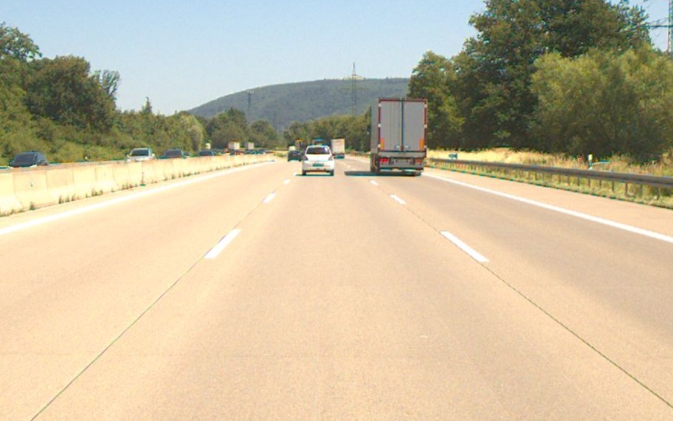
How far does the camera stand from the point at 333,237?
2184cm

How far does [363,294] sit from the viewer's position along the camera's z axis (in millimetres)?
13715

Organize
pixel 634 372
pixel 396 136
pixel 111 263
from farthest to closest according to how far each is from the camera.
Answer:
pixel 396 136 > pixel 111 263 > pixel 634 372

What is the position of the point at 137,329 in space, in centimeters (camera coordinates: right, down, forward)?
(-164, 93, 1099)

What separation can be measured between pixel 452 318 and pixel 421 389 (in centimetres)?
346

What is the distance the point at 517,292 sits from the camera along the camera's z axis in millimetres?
13923

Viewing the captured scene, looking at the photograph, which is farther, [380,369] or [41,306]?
[41,306]

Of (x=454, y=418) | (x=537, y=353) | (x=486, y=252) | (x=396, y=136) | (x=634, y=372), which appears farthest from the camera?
(x=396, y=136)

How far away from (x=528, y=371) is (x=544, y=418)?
1.49 m

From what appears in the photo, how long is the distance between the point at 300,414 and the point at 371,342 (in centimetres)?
270

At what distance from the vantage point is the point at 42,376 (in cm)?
873

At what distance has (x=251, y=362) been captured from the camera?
368 inches

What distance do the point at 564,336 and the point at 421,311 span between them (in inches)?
75.6

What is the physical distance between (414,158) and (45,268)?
53434mm

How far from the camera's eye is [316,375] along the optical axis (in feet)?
28.8

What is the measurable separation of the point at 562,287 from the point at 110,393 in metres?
7.39

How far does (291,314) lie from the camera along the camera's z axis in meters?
12.0

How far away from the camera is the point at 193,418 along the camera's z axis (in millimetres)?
7501

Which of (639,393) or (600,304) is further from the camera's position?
(600,304)

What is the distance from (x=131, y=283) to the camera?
14.6m

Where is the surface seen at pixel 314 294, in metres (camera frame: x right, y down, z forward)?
(-0.23, 0.82, 13.58)

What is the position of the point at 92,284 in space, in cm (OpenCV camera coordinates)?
(-262, 76, 1430)

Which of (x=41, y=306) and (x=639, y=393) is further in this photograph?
(x=41, y=306)
